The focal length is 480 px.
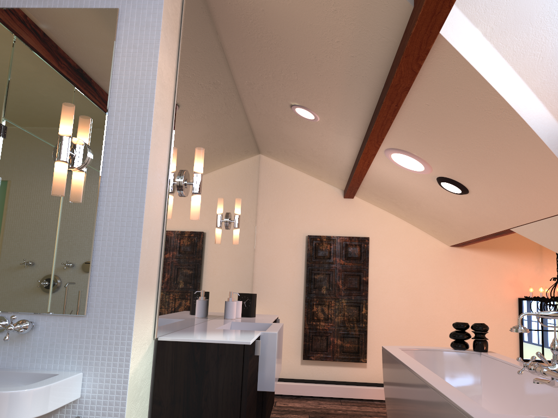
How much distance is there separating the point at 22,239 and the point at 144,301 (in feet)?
1.57

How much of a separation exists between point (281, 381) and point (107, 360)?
343 centimetres

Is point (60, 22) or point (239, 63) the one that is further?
point (239, 63)

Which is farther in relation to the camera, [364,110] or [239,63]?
[239,63]

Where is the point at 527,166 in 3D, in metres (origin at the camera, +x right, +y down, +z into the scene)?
(1.31, -0.32, 2.54)

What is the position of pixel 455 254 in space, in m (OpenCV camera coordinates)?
(1.84, 0.28, 5.03)

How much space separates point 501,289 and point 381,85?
10.8 ft

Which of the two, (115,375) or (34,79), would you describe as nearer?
(115,375)

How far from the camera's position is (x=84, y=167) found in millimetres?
1737

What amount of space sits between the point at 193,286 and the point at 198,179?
0.59 m

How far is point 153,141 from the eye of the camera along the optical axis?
179cm

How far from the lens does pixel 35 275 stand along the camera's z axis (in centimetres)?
169

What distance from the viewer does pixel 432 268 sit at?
5029mm

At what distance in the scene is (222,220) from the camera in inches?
125

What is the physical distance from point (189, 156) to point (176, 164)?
22 centimetres

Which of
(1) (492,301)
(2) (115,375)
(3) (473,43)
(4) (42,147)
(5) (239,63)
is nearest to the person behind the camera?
(2) (115,375)

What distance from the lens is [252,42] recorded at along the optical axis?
275 cm

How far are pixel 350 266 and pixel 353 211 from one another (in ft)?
1.98

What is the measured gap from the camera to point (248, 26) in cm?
260

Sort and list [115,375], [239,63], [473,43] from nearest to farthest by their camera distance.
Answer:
[115,375] < [473,43] < [239,63]

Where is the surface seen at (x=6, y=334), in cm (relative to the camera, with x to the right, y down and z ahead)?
(-95, 37, 168)

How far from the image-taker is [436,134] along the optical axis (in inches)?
108

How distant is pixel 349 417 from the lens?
13.4 feet
